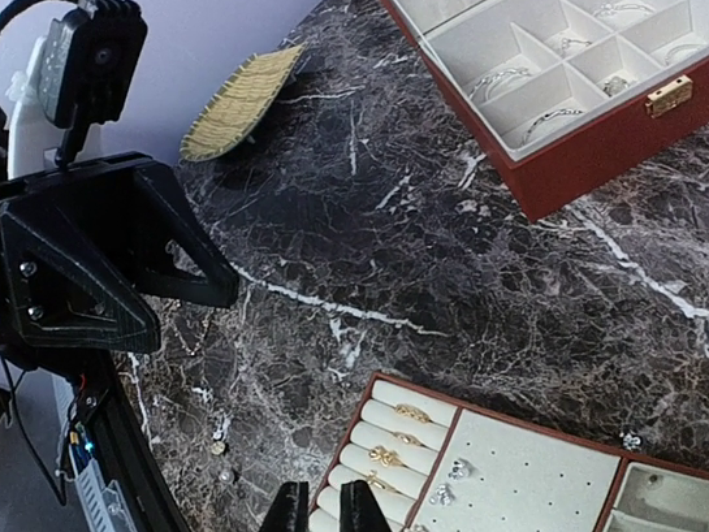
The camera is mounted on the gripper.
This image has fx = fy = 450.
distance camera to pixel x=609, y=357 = 21.6 centimeters.
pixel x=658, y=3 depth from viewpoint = 28.7 centimeters.
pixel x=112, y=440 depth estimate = 39.9 centimeters.
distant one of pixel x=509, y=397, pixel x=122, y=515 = Pixel x=122, y=515.
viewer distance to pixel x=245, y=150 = 53.4 centimeters.
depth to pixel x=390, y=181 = 37.1 centimeters.
